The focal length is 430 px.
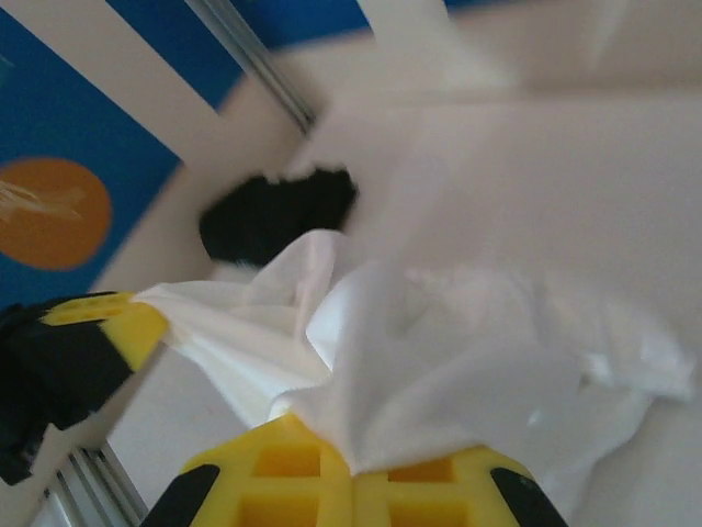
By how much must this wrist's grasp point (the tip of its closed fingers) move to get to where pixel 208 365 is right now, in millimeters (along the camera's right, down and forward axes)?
(-84, 26, 160)

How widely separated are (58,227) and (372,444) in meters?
0.70

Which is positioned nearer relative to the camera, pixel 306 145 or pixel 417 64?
pixel 417 64

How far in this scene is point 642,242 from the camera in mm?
398

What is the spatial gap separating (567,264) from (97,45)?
685mm

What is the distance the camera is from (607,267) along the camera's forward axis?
1.323 ft

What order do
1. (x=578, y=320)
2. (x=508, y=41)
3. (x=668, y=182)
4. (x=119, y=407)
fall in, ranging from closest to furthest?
1. (x=578, y=320)
2. (x=668, y=182)
3. (x=508, y=41)
4. (x=119, y=407)

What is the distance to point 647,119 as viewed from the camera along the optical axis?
18.09 inches

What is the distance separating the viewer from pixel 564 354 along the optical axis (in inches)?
13.48

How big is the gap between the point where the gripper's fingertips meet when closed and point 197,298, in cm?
20.3

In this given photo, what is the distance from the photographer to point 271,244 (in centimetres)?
60.9

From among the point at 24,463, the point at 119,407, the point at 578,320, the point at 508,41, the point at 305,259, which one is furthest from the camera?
the point at 119,407

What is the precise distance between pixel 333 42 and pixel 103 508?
0.76 meters

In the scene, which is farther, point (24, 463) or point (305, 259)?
point (305, 259)

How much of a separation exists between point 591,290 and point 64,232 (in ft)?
2.25

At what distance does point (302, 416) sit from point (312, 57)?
75.9 cm

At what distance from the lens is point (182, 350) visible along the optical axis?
26.3cm

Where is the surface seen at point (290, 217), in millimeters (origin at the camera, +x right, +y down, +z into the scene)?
(-81, -63, 598)

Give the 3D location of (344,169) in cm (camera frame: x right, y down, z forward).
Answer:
(-0.6, -14.1, 65.0)

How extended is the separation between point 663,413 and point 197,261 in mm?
703

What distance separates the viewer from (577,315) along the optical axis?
366 mm

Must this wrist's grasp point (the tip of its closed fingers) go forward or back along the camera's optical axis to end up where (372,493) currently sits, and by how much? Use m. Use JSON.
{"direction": "back", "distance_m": 0.036}

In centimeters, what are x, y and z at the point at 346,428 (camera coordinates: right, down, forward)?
(0.0, 2.9, 7.5)

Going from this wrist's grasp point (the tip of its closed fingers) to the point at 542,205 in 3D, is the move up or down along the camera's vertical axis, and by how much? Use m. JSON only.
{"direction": "up", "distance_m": 0.097}

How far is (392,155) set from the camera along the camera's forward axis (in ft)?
2.15

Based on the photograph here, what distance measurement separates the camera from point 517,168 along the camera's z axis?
51.8 cm

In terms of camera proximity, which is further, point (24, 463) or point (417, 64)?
point (417, 64)
